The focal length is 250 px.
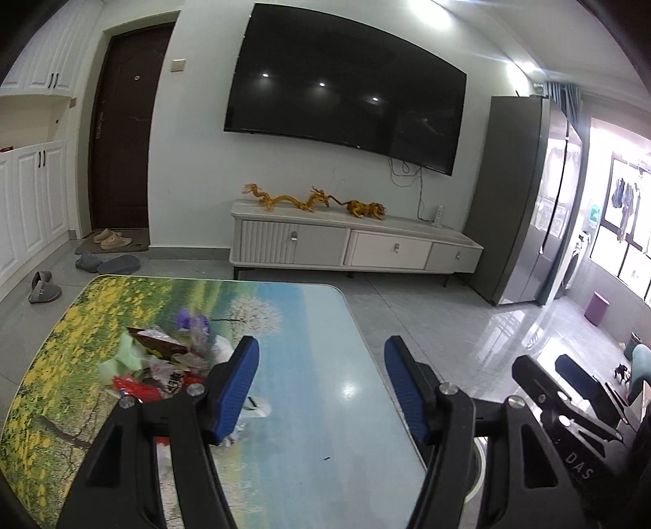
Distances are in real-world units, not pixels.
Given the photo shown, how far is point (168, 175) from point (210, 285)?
3.906ft

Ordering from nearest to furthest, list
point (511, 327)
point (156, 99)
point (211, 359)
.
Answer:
point (211, 359)
point (156, 99)
point (511, 327)

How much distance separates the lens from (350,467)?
0.212 meters

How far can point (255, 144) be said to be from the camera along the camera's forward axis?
126.6 centimetres

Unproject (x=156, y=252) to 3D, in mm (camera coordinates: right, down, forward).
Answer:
(-1114, -145, 1409)

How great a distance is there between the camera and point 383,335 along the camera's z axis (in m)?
1.176

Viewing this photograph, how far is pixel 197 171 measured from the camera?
125.4 cm

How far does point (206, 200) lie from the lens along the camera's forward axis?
1.355 meters

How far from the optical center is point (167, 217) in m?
1.338

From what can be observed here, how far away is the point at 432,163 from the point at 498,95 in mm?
1161

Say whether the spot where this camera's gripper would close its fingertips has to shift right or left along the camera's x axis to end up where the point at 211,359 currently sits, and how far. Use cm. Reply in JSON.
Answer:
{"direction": "left", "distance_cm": 14.0}

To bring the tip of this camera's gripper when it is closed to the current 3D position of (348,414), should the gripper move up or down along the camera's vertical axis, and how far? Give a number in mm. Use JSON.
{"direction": "down", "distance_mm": 141}

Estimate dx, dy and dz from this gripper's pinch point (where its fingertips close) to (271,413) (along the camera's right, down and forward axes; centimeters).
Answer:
(-6.0, 13.2, 13.2)

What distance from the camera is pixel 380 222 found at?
4.885 feet

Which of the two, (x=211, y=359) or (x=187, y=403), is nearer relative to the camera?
(x=187, y=403)

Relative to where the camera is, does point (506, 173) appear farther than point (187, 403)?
Yes

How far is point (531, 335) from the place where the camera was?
1.349 metres

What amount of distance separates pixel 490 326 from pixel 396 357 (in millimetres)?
1738

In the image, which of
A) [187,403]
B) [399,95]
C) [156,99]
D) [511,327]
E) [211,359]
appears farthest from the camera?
[511,327]

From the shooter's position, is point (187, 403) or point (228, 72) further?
point (228, 72)

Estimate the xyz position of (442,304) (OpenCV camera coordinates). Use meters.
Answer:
(0.809, 0.205, 1.541)

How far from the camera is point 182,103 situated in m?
1.028

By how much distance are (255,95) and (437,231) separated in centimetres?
148.2

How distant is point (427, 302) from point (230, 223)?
4.482ft

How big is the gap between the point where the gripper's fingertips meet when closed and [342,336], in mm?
294

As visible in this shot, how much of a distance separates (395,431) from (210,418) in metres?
0.278

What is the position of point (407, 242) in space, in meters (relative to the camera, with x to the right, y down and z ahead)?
(0.542, -0.203, 1.506)
